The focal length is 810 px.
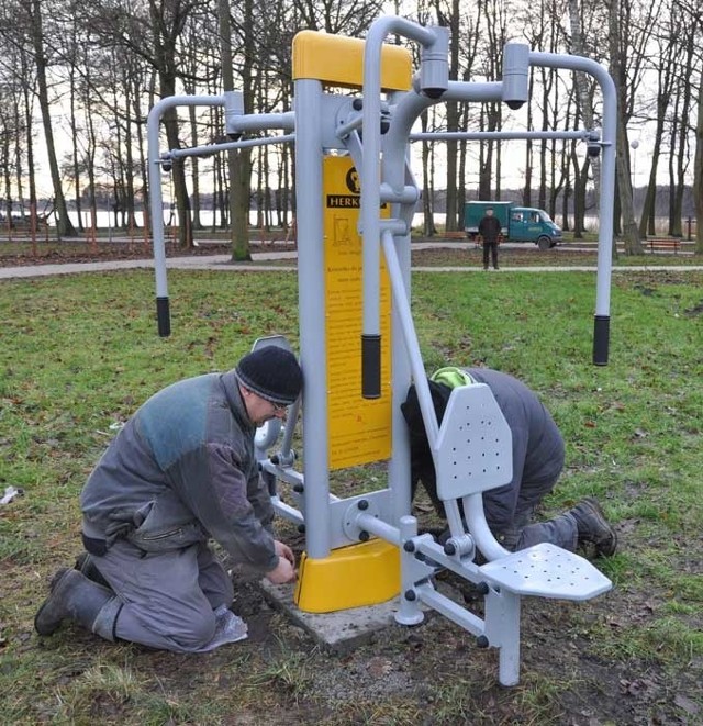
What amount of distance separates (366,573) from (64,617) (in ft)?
3.75

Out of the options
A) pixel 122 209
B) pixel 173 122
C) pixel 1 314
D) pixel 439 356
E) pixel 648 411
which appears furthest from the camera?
pixel 122 209

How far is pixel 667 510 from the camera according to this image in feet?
13.5

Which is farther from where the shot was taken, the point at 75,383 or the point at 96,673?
the point at 75,383

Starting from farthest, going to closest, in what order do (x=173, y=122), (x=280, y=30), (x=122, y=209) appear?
(x=122, y=209), (x=173, y=122), (x=280, y=30)

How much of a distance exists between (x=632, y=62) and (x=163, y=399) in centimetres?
3051

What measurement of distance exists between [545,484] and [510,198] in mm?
52671

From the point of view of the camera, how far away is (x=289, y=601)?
126 inches

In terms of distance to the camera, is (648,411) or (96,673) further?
(648,411)

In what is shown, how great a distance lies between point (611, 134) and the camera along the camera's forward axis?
2.82 m

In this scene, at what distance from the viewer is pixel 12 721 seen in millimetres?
2561

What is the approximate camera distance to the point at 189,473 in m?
2.75

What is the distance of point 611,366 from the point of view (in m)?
7.30

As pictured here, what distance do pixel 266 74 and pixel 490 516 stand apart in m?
16.1

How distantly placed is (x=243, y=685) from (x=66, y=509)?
196 cm

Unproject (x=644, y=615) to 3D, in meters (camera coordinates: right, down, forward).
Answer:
(1.14, 0.98, 3.15)

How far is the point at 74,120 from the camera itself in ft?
124

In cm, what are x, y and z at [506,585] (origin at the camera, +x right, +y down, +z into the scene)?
(46, 66, 242)

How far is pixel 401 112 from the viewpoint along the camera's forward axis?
2.78 m

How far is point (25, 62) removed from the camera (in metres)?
27.9

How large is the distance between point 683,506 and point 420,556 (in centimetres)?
189

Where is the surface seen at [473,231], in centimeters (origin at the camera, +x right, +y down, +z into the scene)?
(493, -530, 3266)

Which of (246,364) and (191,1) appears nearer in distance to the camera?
(246,364)
